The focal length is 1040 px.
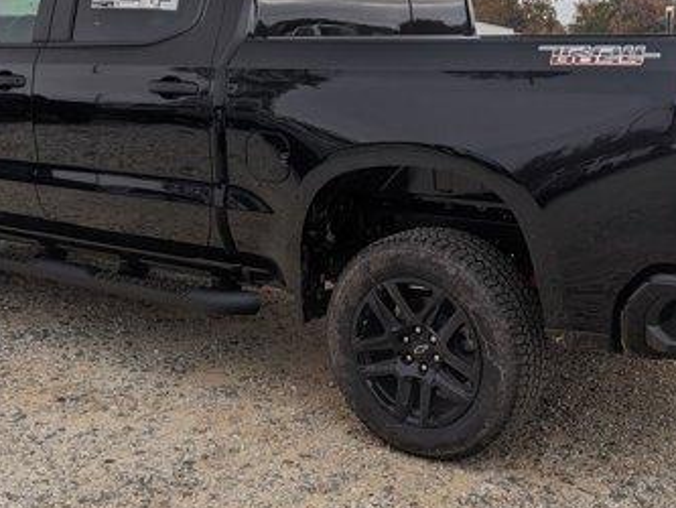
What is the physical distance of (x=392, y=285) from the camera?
11.9 ft

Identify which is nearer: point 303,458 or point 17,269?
point 303,458

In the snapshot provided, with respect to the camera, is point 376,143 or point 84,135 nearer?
point 376,143

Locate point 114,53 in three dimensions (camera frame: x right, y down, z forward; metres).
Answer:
(-0.92, -0.83, 4.30)

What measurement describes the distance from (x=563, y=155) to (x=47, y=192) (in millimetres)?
2490

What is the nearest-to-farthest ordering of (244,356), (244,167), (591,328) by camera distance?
(591,328) < (244,167) < (244,356)

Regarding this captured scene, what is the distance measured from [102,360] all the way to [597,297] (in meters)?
2.44

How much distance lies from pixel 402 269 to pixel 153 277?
1.56 metres

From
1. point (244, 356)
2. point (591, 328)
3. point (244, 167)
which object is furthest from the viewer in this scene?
point (244, 356)

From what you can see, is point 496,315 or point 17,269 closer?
point 496,315

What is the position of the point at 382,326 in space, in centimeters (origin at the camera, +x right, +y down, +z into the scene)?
(16, 26, 370)

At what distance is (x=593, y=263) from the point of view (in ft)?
10.5

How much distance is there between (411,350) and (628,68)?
123cm

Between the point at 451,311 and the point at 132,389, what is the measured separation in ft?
5.03

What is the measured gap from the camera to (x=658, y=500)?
338cm

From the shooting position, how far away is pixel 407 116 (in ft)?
11.3

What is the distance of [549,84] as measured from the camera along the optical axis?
3159 mm

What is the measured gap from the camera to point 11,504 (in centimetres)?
334

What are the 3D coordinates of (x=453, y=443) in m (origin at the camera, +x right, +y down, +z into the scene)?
(0.40, 0.65, 3.55)

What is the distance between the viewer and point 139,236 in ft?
14.4

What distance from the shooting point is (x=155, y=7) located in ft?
13.9

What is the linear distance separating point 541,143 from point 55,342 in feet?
9.13

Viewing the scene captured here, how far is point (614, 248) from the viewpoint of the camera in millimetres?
3143
